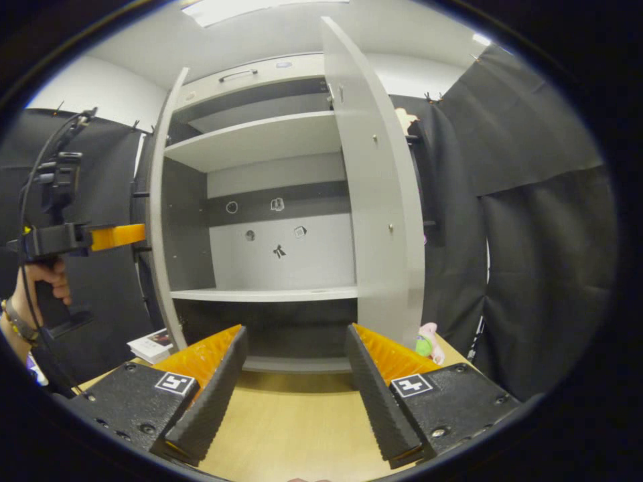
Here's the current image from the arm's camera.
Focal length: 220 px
- depth at the spot at (231,163): 24.1 inches.
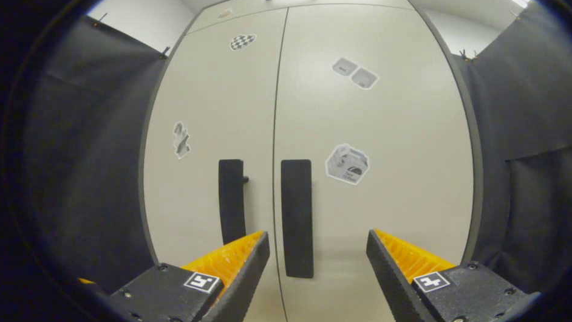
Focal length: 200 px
- depth at the spot at (306,65): 9.2 inches.
